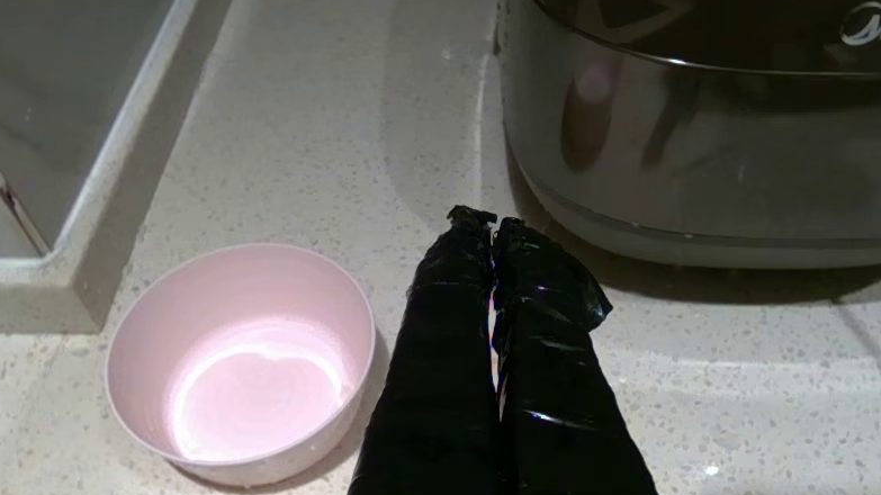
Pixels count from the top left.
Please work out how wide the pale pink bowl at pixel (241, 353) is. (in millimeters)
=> 116 millimeters
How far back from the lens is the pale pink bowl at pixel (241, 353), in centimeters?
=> 36.8 centimeters
